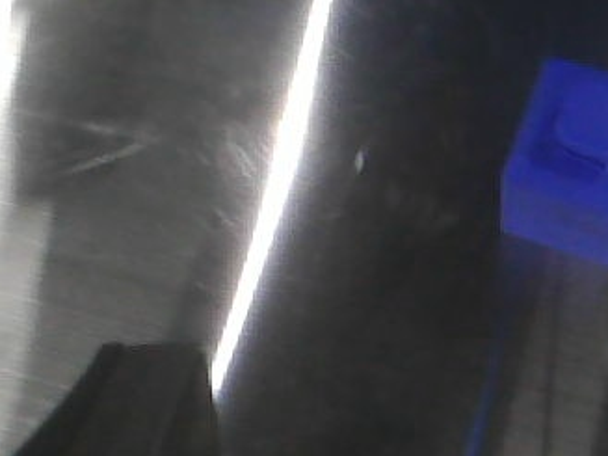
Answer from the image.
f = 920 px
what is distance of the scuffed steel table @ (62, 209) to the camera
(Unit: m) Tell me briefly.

In this image, the depth of the scuffed steel table @ (62, 209) is roughly 0.374 metres.

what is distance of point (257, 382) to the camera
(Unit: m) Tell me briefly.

In this image, the depth of point (257, 382) is roughly 0.342 metres.

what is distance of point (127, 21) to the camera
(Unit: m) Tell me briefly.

In this image, the depth of point (127, 21) is roughly 0.393 metres.

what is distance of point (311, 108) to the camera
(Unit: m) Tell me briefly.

In this image, the depth of point (311, 108) is roughly 0.369 metres.

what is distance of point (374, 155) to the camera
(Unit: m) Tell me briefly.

In this image, the depth of point (374, 155) is roughly 0.360 metres.

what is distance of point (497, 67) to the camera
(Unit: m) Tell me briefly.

In this image, the depth of point (497, 67) is roughly 0.361 metres.

